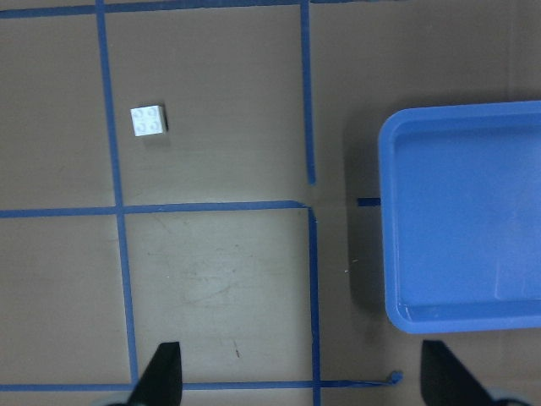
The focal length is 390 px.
Input: Any idea how wide the block seen at (147, 118) is? Roughly is fine.
Output: about 4 centimeters
Input: If you stretched a string from the blue tray seen at (461, 165) straight to the block seen at (147, 118), how long would it be? Roughly is fine.
Output: about 38 centimeters
